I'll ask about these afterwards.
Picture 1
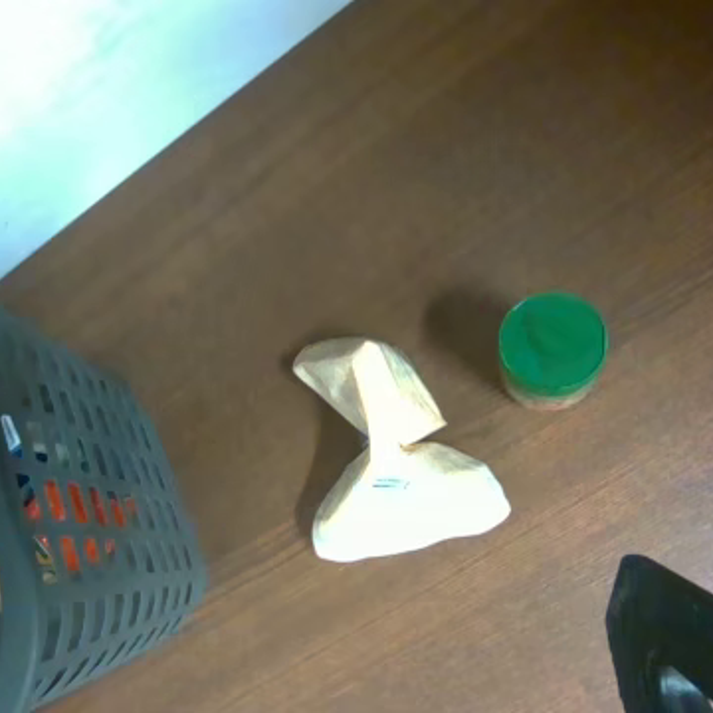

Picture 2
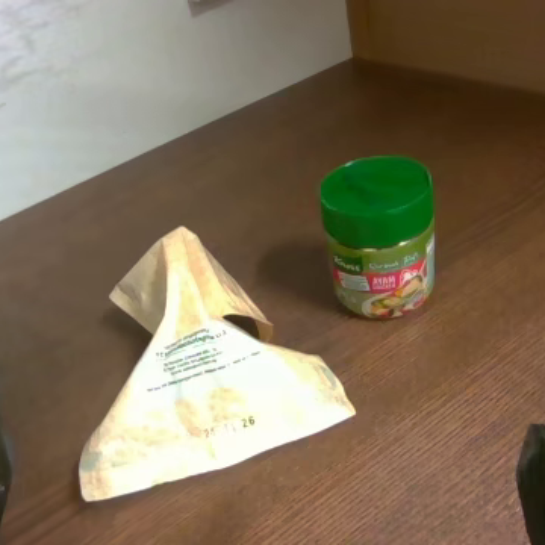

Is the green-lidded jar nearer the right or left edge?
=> right
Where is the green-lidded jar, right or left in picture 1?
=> right
